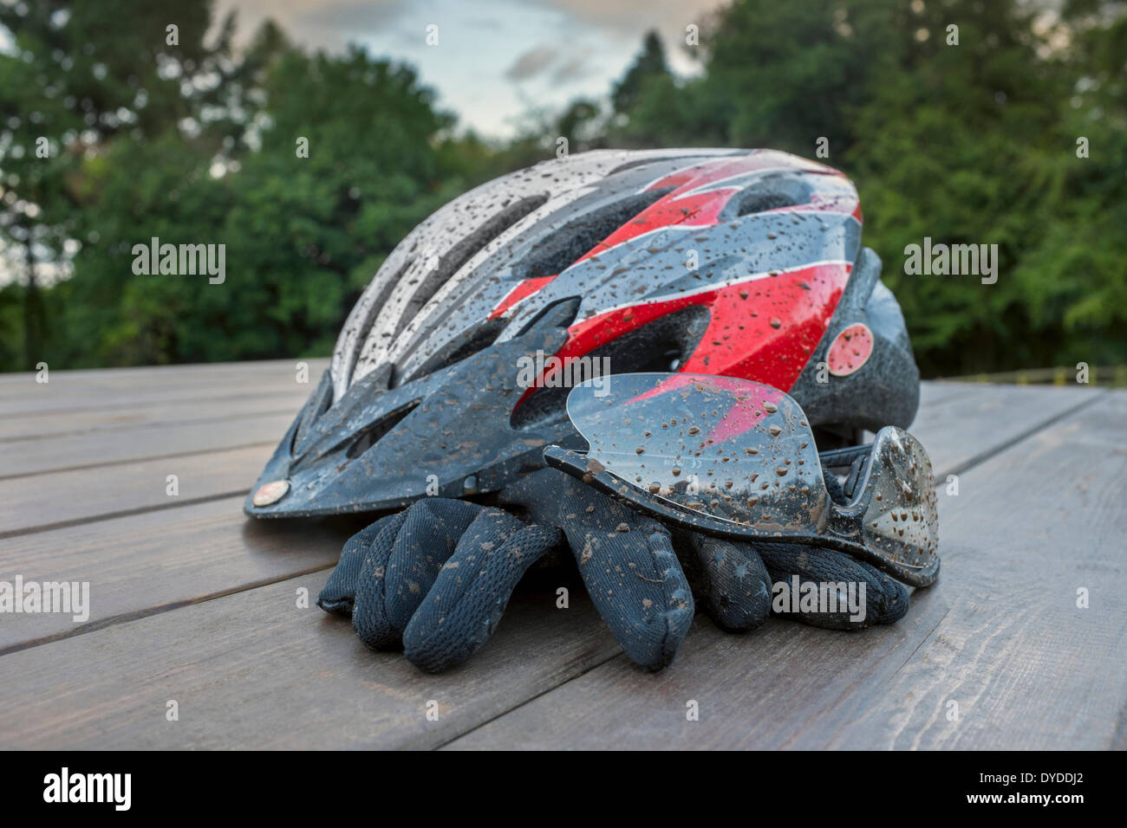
[request] What's the actual width across the glove finger at <616, 563>?
[reply] roughly 32 mm
[request] Tell me how long the bicycle helmet at <596, 302> is, end to end.
[reply] roughly 278 mm
[request] How long is the helmet vent at <622, 359> physically?
[reply] roughly 95 mm
[request] Camera-wise, the bicycle helmet at <596, 302> or the glove finger at <616, 563>, which is closer?
[reply] the glove finger
